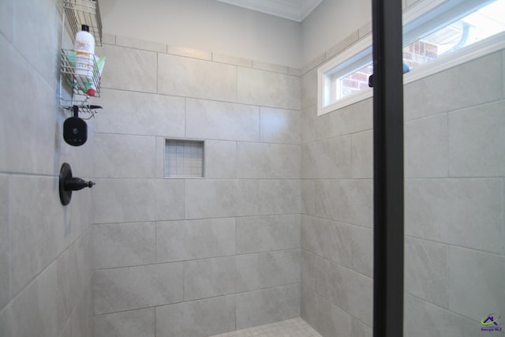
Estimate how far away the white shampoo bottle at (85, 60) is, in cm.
81.4
